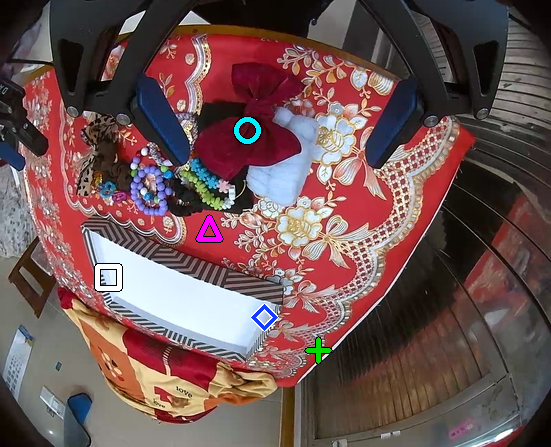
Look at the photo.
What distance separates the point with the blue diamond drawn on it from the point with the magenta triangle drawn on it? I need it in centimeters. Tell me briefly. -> Around 17.3 cm, point to point.
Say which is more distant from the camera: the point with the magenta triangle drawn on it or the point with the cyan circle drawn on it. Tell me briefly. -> The point with the magenta triangle drawn on it is the more distant one.
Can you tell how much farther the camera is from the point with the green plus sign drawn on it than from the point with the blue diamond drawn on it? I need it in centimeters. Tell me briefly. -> That's about 6.8 cm.
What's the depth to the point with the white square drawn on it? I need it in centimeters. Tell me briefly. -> Roughly 31.8 cm.
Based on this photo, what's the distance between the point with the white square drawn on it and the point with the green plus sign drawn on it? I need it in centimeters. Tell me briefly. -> Best guess: 46.3 cm.
